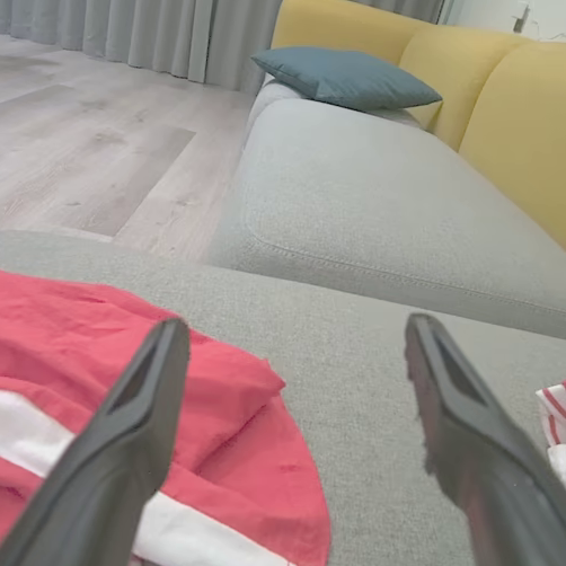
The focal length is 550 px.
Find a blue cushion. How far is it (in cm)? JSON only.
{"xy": [350, 77], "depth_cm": 169.5}
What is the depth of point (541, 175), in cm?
112.5
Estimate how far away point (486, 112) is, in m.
1.512
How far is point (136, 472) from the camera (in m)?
0.075
